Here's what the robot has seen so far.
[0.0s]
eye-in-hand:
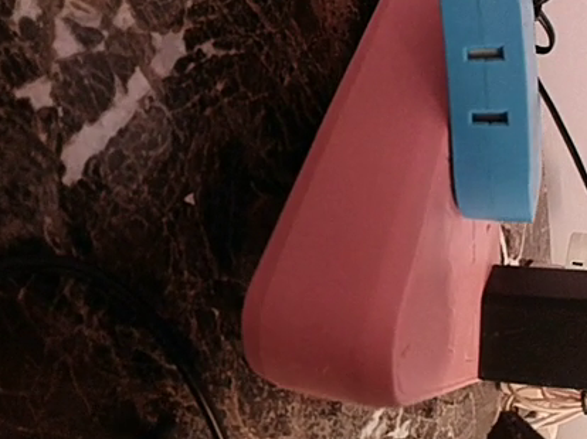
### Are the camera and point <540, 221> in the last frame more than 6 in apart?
yes

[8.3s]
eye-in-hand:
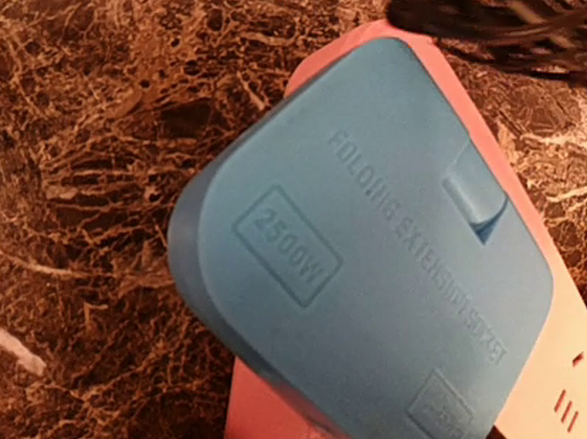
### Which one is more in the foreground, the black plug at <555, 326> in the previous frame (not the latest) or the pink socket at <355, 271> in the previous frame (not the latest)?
pink socket

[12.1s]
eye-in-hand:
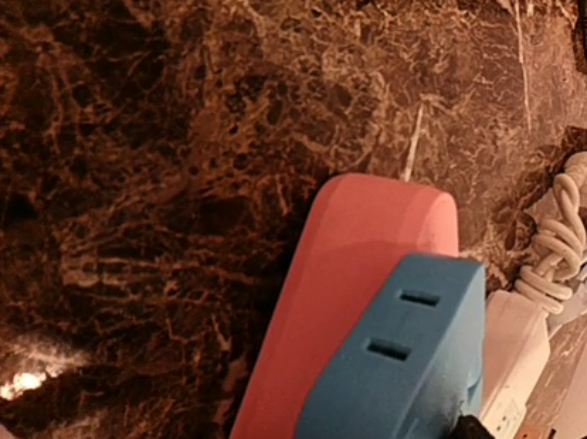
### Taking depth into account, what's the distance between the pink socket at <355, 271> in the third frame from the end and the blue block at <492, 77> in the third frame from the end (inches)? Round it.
2

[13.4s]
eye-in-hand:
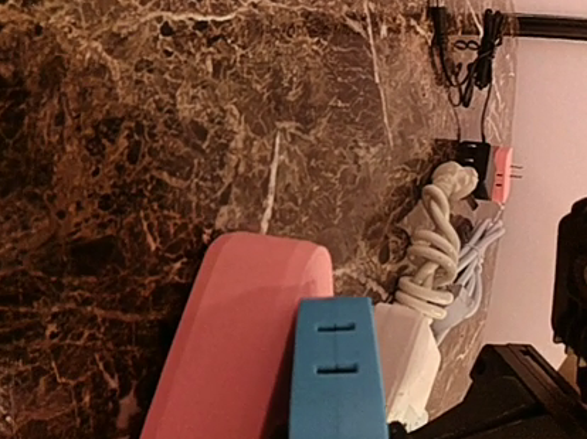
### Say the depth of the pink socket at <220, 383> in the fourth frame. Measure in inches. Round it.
4

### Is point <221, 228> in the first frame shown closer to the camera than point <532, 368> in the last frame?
yes

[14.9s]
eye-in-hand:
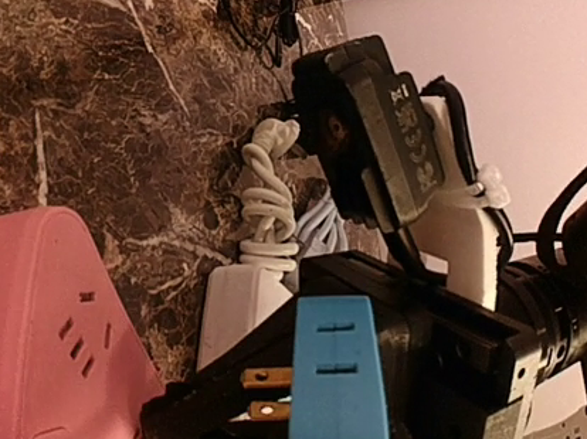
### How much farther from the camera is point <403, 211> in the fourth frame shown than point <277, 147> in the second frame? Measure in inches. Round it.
9

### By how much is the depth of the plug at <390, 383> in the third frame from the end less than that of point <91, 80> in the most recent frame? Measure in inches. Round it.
4

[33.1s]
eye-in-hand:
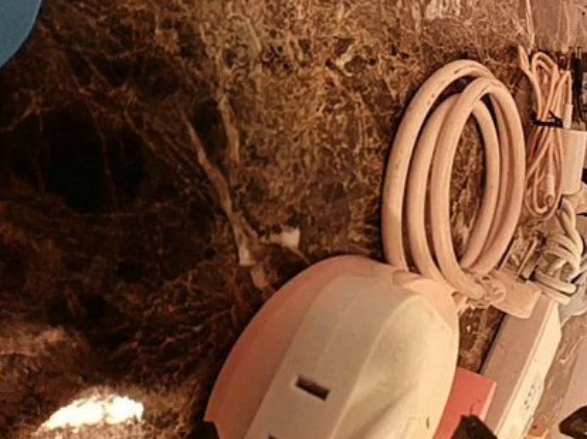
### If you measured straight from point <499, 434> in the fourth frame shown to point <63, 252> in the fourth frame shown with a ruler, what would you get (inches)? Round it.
6

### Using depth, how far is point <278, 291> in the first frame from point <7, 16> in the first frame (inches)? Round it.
3

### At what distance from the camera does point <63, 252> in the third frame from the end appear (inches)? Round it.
4

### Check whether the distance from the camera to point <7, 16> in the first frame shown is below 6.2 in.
yes

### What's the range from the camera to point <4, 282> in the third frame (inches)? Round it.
3

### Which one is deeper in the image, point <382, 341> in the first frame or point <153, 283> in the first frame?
point <153, 283> in the first frame

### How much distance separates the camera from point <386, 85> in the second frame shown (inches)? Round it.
3

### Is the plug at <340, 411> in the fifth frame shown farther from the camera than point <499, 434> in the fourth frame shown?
no

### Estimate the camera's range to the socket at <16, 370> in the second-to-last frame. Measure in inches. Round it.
4

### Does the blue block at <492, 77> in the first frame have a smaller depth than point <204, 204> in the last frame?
yes

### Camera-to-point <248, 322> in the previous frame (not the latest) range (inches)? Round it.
9

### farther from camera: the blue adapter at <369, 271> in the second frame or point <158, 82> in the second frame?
point <158, 82> in the second frame

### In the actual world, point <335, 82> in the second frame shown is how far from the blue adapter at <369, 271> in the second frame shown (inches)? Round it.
1

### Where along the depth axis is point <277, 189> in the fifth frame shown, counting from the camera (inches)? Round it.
11

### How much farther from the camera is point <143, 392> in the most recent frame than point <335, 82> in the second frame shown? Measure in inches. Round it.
2

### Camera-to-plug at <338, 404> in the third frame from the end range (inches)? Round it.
3

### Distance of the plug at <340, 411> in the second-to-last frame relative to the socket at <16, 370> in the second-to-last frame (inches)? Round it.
3

